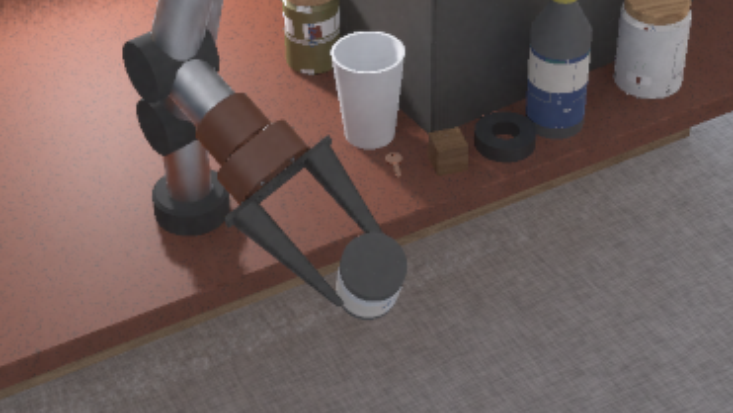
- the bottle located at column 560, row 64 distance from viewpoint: 4.9 feet.
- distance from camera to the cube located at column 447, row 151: 4.9 feet.
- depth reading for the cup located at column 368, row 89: 4.9 feet.
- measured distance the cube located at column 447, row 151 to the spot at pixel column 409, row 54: 0.4 feet.
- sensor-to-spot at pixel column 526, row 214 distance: 8.6 feet.
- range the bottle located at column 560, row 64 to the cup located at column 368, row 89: 0.7 feet.
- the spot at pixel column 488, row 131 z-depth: 5.1 feet.
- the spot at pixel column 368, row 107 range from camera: 5.0 feet.
